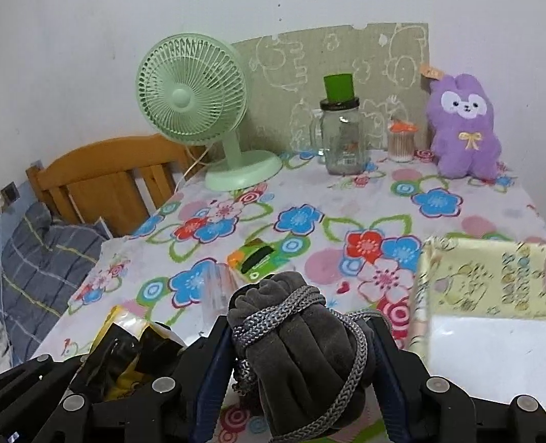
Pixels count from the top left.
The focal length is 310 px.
Calculate the distance from the purple plush toy located at [466, 131] to the tabletop located at [481, 223]. Use centimeters. Reply in plain English.
=> Looks like 18.8 centimetres.
Calculate the distance from the grey pouch located at [303, 355] to the green desk fan located at [196, 106]. Use centimeters. Reply in plain English.
=> Looks like 48.9 centimetres.
Calculate the distance from the wooden headboard located at [109, 177] to the checked pillow located at [43, 258]. Use centimeters. Reply in plain English.
=> Looks like 38.9 centimetres.
